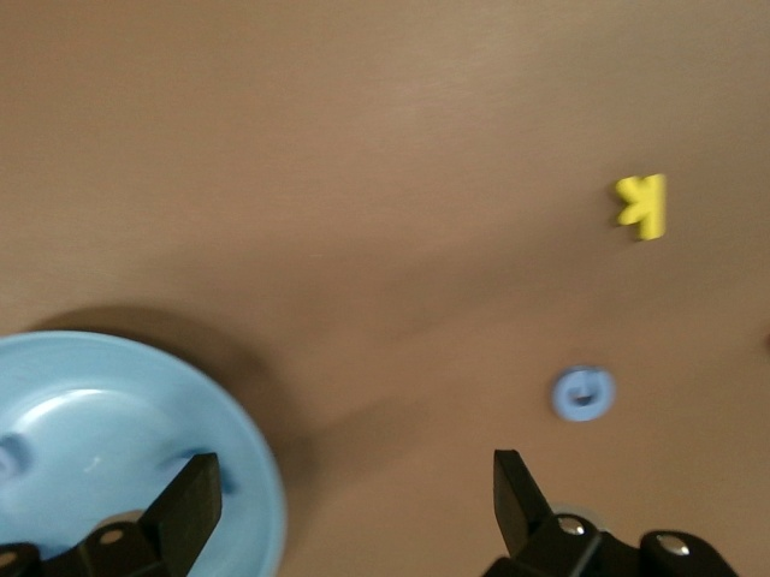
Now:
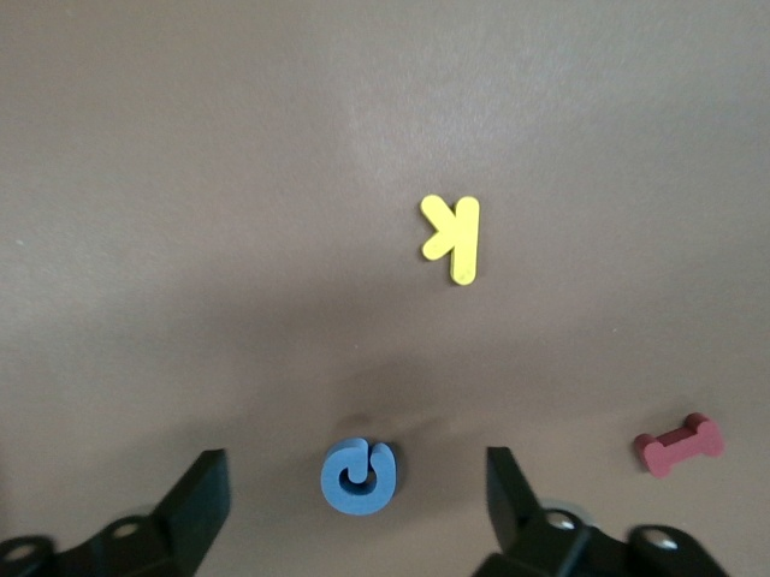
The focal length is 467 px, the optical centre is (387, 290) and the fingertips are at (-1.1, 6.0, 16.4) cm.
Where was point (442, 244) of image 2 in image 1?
[633, 214]
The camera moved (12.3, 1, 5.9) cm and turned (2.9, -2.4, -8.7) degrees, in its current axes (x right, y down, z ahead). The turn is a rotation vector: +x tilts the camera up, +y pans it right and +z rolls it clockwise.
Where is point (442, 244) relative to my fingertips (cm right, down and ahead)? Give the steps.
In image 1: (633, 214)
Lens distortion: small
Corrected for the turn = (633, 214) rotated by (-2.9, 2.4, 8.7) degrees = (664, 277)
Shift in x = 664 - 442 = 222 px
Pixels from centre = 664 - 387 = 277 px
Depth = (focal length * move right - pixels from centre * move ahead) / shift = (467 * 12.3 - 277 * 5.9) / 222 = (5744.1 - 1634.3) / 222 = 4109.8 / 222 = 18.5 cm
Right of the camera = (x - centre x) * depth / focal length = (442 - 387) * 18.5 / 467 = 2.2 cm
Down from the camera = (y - centre y) * depth / focal length = (244 - 290) * 18.5 / 467 = -1.8 cm
From the fingertips = (right, down, depth) - fingertips = (2.2, -1.8, 18.5) - (-1.1, 6.0, 16.4) = (3.3, -7.8, 2.1) cm
Between the fingers? no
